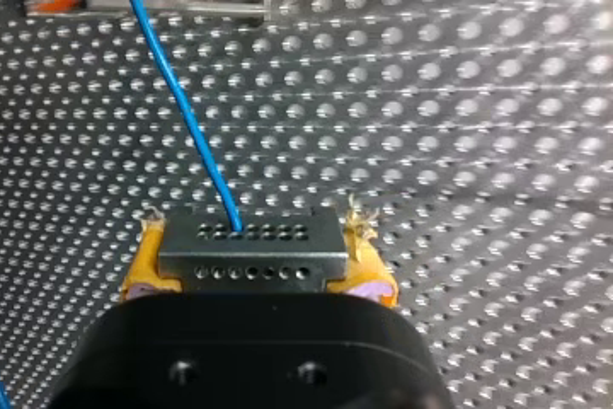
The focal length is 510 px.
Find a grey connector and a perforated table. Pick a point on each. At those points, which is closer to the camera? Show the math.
Grey connector: pixel (249, 244), depth ≈ 11.9 cm
Perforated table: pixel (487, 128), depth ≈ 28.1 cm
Depths: 11.9 < 28.1
Closer to the camera: grey connector
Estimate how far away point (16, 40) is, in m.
0.405
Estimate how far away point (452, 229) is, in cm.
30.7
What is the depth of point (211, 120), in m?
0.353
